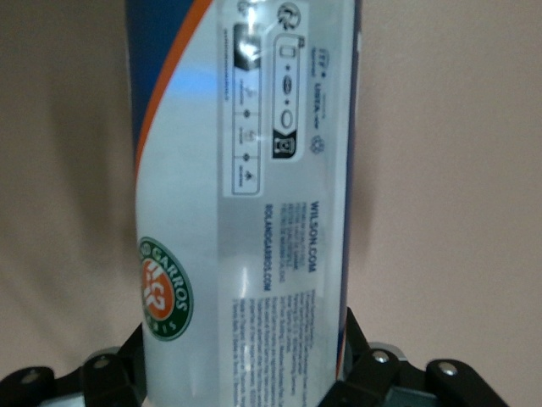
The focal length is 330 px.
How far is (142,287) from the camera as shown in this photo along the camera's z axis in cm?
10.2

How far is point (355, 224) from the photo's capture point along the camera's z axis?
16.6 cm

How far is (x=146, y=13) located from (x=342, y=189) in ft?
0.228

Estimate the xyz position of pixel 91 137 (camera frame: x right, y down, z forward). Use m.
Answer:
(-0.084, -0.031, 0.151)

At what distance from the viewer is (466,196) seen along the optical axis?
0.539 feet

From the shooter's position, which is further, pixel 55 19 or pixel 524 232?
pixel 524 232

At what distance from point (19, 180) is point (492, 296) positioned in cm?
24.7

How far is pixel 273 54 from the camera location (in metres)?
0.080

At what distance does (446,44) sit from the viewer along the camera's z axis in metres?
0.148

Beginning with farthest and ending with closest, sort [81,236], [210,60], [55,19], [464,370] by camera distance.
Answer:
1. [81,236]
2. [55,19]
3. [464,370]
4. [210,60]

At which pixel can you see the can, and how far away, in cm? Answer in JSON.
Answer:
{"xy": [246, 194], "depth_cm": 8.6}

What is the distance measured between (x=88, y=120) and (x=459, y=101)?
0.569 feet

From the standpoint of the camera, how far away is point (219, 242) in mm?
88

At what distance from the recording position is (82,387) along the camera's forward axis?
0.100 metres

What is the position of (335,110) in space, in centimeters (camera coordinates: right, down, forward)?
(1.7, -2.6, 8.9)

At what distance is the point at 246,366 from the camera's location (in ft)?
0.312

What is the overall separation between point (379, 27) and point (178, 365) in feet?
0.513

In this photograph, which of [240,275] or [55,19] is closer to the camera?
[240,275]
